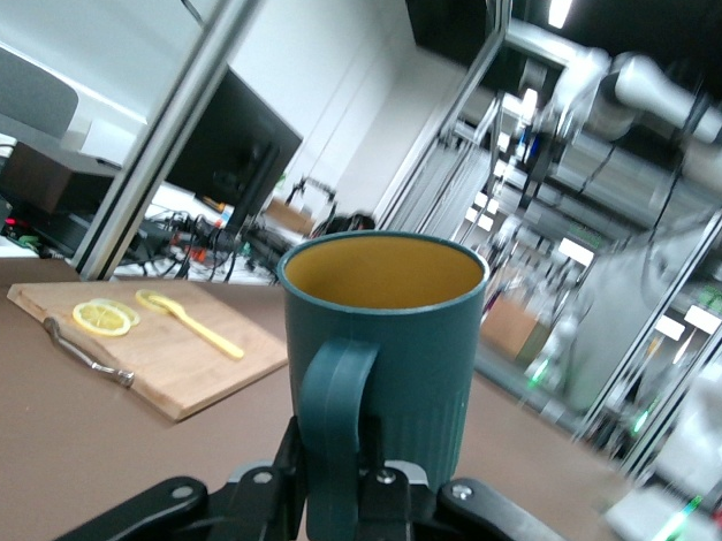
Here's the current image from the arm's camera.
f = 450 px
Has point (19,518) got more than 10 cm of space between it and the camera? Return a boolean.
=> true
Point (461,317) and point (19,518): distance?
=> 30.3 cm
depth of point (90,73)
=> 230.1 cm
